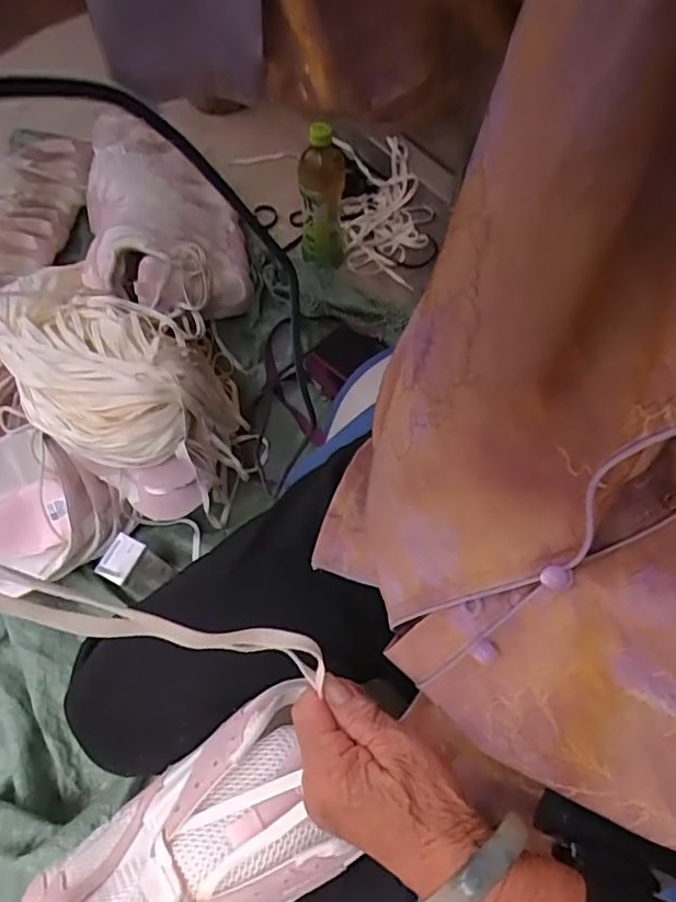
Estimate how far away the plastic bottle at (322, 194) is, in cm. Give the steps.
Edges: (322, 122), (322, 267)
Actual span ~ 22.3 cm
Apparent span = 267 - 122 = 145 px
Focal length ~ 610 px
Depth = focal length * actual span / apparent span = 610 * 22.3 / 145 = 93.8 cm
